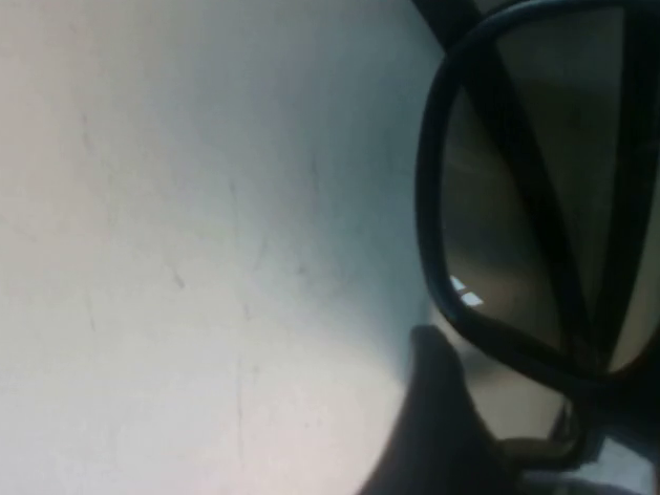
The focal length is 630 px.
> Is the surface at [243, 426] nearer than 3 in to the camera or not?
nope
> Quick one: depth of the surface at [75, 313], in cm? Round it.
13
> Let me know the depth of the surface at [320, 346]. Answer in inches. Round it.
5
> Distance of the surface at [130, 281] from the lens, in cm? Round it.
13
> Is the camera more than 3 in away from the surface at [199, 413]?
yep
